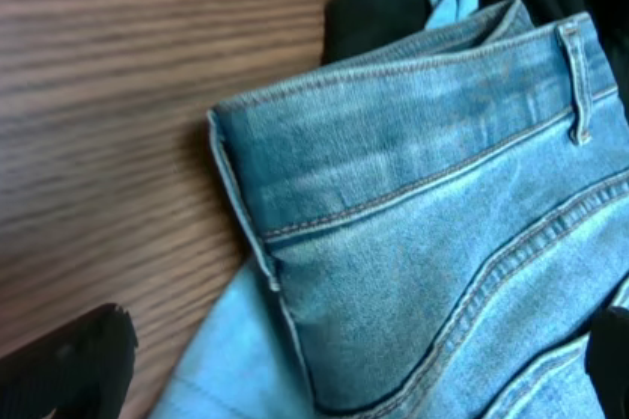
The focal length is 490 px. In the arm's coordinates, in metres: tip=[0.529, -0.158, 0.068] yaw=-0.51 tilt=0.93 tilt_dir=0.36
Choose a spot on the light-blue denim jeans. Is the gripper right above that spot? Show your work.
Light-blue denim jeans: pixel (446, 184)
Spot straight below the gripper: (213, 308)
Gap right in the image ≈ 0.052 m
Gap up in the image ≈ 0.038 m
Image right, in the arm's axes = (cos(yaw), sin(yaw)) = (cos(-0.51), sin(-0.51)) = (0.873, -0.488)
Image up, in the arm's axes = (-sin(yaw), cos(yaw)) = (0.488, 0.873)
Move = gap right · image right + gap up · image up = 0.052 · (0.873, -0.488) + 0.038 · (0.488, 0.873) = (0.064, 0.008) m
Target = tip + move = (0.529, -0.158) + (0.064, 0.008) = (0.593, -0.150) m
Distance to move = √(0.064² + 0.008²) = 0.064 m
Lined up (within 0.02 m)? 0.064 ≥ 0.02, so no
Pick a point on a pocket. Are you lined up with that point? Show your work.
Pocket: pixel (549, 397)
Spot straight below the gripper: (213, 308)
Gap right in the image ≈ 0.092 m
Gap up in the image ≈ -0.028 m
Image right, in the arm's axes = (cos(yaw), sin(yaw)) = (cos(-0.51), sin(-0.51)) = (0.873, -0.488)
Image up, in the arm's axes = (-sin(yaw), cos(yaw)) = (0.488, 0.873)
Move = gap right · image right + gap up · image up = 0.092 · (0.873, -0.488) + (-0.028) · (0.488, 0.873) = (0.067, -0.069) m
Target = tip + move = (0.529, -0.158) + (0.067, -0.069) = (0.596, -0.227) m
Distance to move = √(0.067² + (-0.069)²) = 0.096 m
Lined up (within 0.02 m)? 0.096 ≥ 0.02, so no
